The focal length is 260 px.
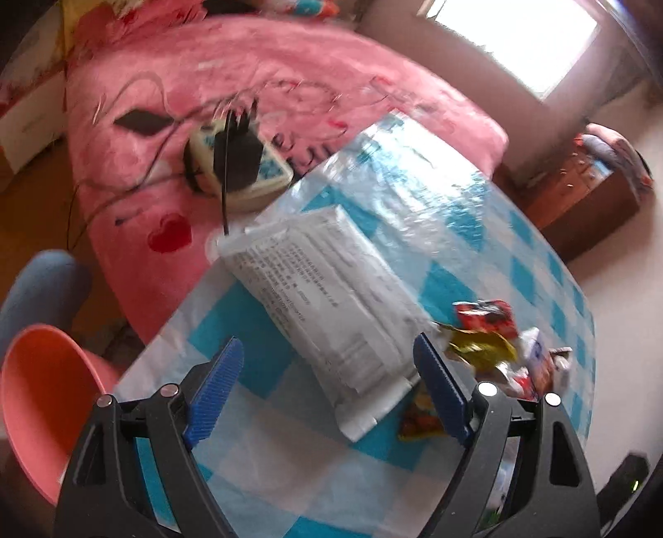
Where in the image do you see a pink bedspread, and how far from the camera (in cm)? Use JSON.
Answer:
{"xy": [276, 59], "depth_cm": 56.8}

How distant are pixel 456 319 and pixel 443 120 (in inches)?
29.02

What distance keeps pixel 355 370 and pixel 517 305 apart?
0.747 feet

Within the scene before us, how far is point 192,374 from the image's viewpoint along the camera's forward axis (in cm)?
7.9

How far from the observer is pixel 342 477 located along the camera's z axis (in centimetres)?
11.6

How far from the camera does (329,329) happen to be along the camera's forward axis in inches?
5.49

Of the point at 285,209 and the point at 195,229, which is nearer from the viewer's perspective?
the point at 285,209

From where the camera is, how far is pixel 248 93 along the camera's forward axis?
0.433m

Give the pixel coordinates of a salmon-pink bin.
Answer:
[37, 398]

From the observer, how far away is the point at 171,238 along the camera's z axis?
23.6 centimetres

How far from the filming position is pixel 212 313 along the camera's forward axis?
5.49 inches

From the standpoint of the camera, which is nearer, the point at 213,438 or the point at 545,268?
the point at 213,438

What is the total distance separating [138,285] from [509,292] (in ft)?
1.339

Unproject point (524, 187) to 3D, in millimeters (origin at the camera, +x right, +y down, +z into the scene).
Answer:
(1792, -759, 1770)

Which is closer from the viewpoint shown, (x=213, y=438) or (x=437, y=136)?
(x=213, y=438)

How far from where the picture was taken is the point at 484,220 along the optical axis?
28.3cm

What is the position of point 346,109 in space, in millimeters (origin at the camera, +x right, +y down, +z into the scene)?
(34, -358, 488)

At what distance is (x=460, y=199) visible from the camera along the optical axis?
28.4cm

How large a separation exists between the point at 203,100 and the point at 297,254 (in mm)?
477
